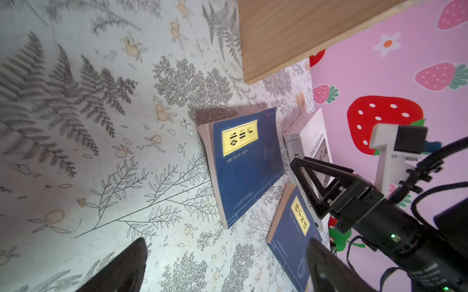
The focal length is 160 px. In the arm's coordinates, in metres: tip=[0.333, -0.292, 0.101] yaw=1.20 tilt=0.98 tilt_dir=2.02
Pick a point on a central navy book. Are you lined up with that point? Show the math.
Central navy book: pixel (241, 143)
Where the gripper would land if lowered straight down: (156, 224)
Gap right in the image ≈ 0.108 m
Gap up in the image ≈ 0.090 m
Image right, in the arm's axes = (cos(yaw), sin(yaw)) = (cos(1.20), sin(1.20)) = (0.362, 0.932)
Image up, in the arm's axes = (-sin(yaw), cos(yaw)) = (-0.932, 0.362)
Move = gap right × image right + gap up × image up = 0.108 × (0.362, 0.932) + 0.090 × (-0.932, 0.362) = (-0.045, 0.133) m
Target = tip + move = (0.333, -0.292) + (-0.045, 0.133) = (0.288, -0.159) m
Distance to move = √((-0.045)² + 0.133²) = 0.140 m
Lined up (within 0.02 m)? 0.140 ≥ 0.02, so no
